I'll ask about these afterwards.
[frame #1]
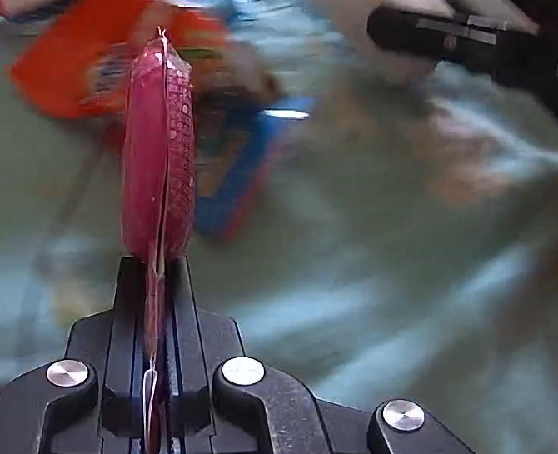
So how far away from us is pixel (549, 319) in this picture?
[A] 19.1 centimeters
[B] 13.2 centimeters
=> [A]
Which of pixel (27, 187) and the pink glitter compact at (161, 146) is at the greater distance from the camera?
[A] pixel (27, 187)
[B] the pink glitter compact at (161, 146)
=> [A]
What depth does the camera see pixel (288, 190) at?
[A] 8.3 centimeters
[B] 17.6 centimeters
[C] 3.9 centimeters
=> [B]
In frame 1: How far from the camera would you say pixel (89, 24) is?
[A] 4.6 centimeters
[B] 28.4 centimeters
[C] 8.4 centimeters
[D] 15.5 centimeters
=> [D]
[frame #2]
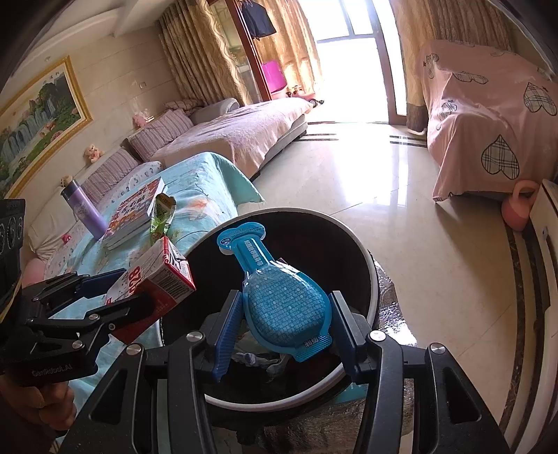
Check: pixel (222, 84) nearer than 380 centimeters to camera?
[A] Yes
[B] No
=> [A]
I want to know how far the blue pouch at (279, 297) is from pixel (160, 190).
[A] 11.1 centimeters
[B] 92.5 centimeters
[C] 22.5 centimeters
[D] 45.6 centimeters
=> [D]
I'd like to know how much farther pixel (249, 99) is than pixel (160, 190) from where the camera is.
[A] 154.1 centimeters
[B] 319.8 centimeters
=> [A]
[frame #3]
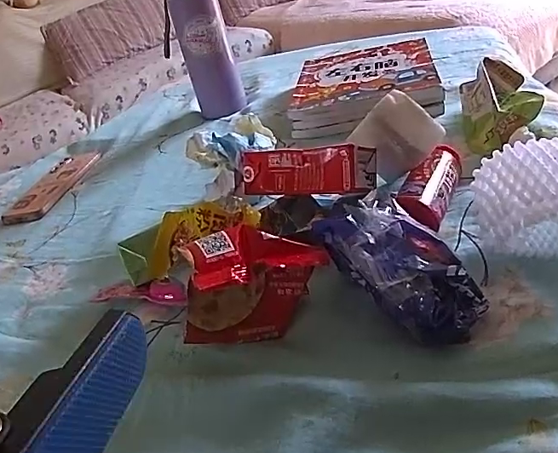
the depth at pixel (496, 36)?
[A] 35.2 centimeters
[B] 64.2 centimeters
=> [B]
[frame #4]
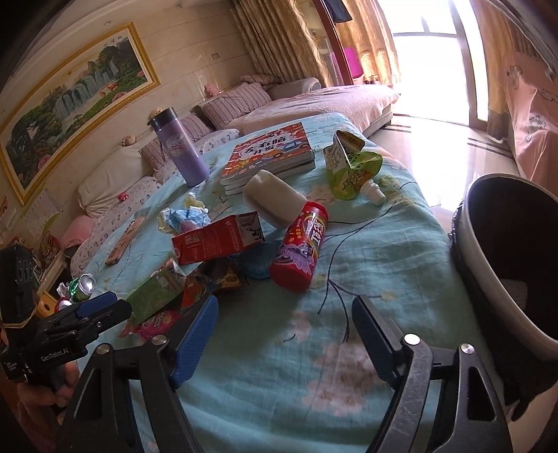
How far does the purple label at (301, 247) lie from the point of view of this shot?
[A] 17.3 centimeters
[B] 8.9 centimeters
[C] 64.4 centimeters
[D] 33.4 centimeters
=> [A]
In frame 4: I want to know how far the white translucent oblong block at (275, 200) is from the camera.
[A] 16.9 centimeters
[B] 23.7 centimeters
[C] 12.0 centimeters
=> [A]
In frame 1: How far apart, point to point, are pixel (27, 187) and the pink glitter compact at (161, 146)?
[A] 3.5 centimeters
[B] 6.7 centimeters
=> [B]
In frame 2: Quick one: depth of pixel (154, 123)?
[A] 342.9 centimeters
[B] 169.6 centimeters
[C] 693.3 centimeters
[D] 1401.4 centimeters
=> [B]
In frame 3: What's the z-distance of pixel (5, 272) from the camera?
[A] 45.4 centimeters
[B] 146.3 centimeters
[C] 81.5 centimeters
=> [A]
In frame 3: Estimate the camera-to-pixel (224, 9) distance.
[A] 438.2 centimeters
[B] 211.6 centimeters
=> [B]
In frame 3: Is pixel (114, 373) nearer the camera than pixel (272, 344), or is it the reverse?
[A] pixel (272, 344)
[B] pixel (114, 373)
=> [B]
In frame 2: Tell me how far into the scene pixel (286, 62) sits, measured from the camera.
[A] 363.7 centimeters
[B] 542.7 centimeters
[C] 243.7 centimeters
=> [C]
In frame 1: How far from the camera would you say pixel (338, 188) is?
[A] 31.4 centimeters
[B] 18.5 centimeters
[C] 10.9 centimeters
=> [B]
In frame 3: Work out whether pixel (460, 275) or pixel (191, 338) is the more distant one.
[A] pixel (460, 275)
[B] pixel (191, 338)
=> [B]
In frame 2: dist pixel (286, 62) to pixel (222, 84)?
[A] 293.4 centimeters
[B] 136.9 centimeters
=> [B]
